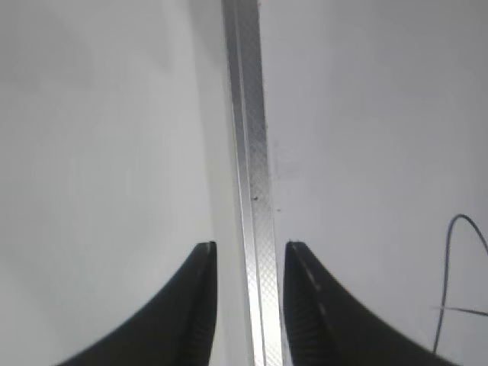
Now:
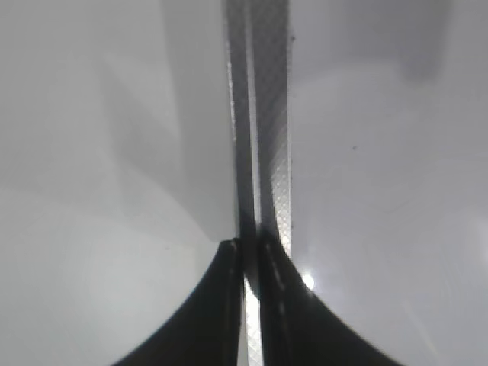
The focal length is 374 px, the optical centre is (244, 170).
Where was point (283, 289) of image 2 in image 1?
on the gripper
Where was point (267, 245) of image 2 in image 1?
on the gripper
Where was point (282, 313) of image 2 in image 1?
on the gripper
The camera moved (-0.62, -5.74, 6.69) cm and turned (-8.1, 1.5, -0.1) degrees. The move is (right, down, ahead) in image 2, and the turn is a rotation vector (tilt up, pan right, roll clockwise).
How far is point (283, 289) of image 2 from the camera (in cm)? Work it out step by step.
Same point in image 1: it moves with the camera, so can't triangulate
Estimated depth ≈ 8.8 cm
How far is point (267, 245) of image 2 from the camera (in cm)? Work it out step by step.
Same point in image 1: it moves with the camera, so can't triangulate
Estimated depth ≈ 11.1 cm
